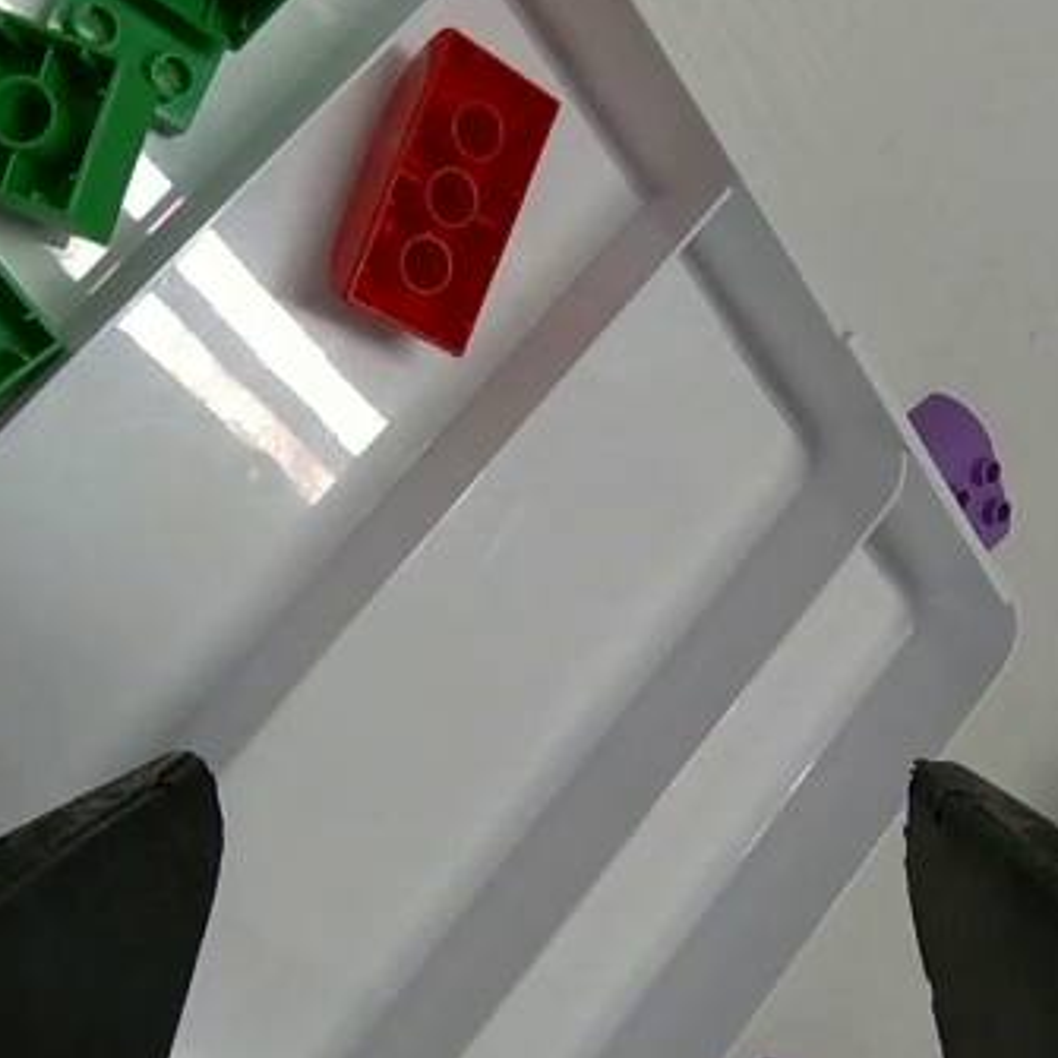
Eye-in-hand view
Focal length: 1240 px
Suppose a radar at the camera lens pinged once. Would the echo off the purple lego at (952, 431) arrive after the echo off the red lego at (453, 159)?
yes
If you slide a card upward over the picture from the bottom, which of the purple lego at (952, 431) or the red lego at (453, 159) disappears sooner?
the purple lego
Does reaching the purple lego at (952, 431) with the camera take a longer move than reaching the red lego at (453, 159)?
yes
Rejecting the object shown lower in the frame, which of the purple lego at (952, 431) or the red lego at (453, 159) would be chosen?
the red lego
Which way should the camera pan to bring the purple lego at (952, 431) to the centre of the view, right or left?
right
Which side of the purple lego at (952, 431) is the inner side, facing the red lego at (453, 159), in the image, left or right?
left
